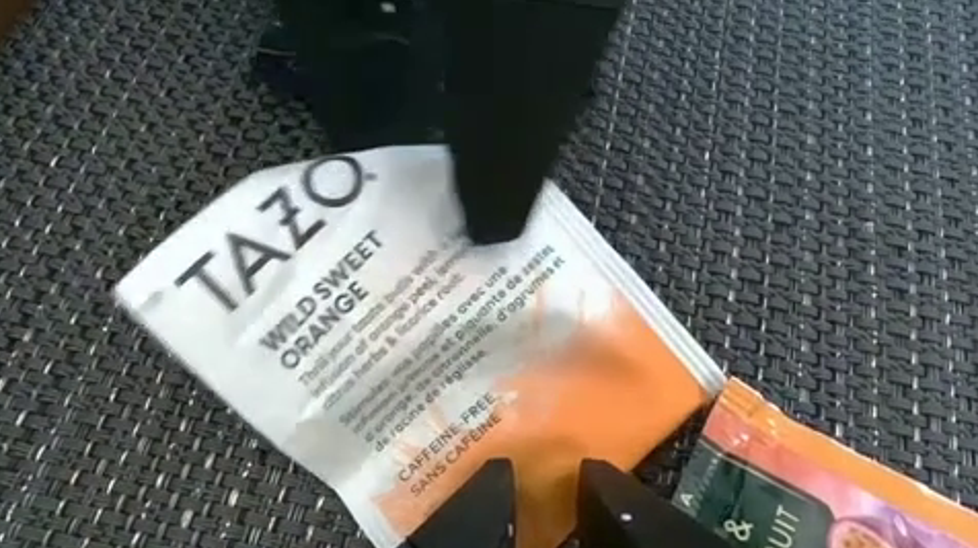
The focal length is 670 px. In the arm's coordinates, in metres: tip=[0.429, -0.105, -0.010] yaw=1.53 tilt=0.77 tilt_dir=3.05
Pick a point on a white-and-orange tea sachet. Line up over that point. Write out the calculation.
White-and-orange tea sachet: pixel (399, 327)
Spot straight below the gripper: (528, 488)
Gap right in the image ~ -0.021 m
Gap up in the image ~ 0.021 m
Image right, in the arm's axes = (cos(yaw), sin(yaw)) = (cos(1.53), sin(1.53)) = (0.041, 0.999)
Image up, in the arm's axes = (-sin(yaw), cos(yaw)) = (-0.999, 0.041)
Move = gap right * image right + gap up * image up = -0.021 * (0.041, 0.999) + 0.021 * (-0.999, 0.041) = (-0.022, -0.020) m
Target = tip + move = (0.429, -0.105) + (-0.022, -0.020) = (0.407, -0.125) m
Length of the move = sqrt((-0.022)**2 + (-0.020)**2) = 0.030 m
Lined up before moving (within 0.02 m)? 0.030 >= 0.02, so no
